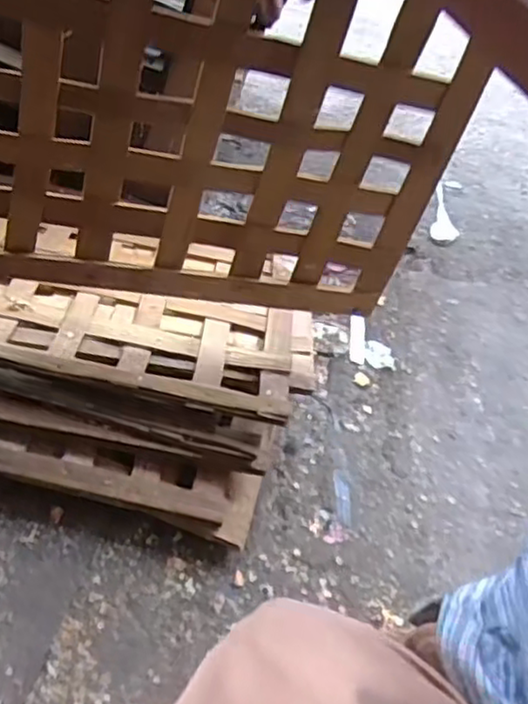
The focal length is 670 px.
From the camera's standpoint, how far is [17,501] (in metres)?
0.689

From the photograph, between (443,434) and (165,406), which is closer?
(165,406)

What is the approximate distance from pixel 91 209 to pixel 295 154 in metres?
0.193

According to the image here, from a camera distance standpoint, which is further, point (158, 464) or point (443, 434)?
point (443, 434)

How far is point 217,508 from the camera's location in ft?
2.282

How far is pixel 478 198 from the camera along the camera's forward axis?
1.262 m

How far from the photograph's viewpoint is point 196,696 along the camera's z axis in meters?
0.272

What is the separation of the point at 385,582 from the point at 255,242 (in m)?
0.374

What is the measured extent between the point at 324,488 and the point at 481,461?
20.5 cm

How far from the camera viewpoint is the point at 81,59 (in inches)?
19.17

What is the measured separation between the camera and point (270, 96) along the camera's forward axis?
52.9cm

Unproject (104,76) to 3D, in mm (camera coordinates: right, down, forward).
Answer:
(-127, -220, 499)

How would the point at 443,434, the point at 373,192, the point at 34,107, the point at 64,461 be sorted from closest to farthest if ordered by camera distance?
the point at 34,107 < the point at 373,192 < the point at 64,461 < the point at 443,434

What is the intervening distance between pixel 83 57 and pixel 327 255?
0.304m

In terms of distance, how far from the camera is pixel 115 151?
21.71 inches

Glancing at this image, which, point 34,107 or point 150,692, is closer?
point 34,107

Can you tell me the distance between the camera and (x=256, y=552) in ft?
2.395

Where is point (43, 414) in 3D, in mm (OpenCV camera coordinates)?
(-227, 64, 685)

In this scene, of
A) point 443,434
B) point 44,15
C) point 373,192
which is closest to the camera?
point 44,15

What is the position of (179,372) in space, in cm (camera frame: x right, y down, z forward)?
(-9.1, 2.1, 71.7)

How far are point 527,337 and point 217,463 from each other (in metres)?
0.564

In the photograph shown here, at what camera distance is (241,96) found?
0.529m

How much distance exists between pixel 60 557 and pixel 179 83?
0.467 metres
